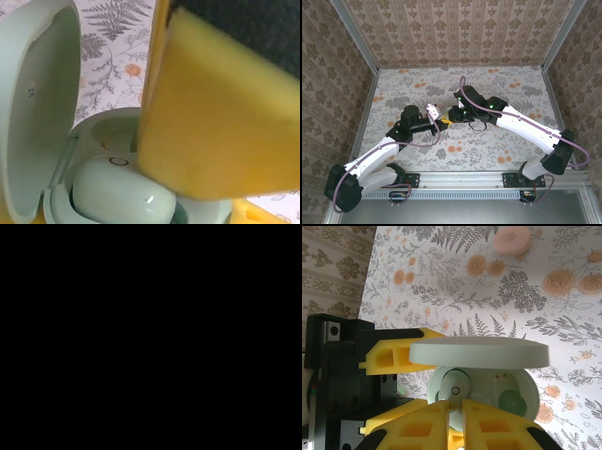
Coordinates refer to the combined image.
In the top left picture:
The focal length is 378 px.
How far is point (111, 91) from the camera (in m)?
0.433
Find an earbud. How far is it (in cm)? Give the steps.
Pixel: (121, 206)
Edge pixels: (76, 173), (171, 218)
Span in pixels = √((171 − 76)² + (218 − 173)²) = 105 px
True span ≈ 2.1 cm
Distance = focal length × true span / span in pixels = 378 × 2.1 / 105 = 7.6 cm
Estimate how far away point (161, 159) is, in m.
0.065
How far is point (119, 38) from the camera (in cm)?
51.2
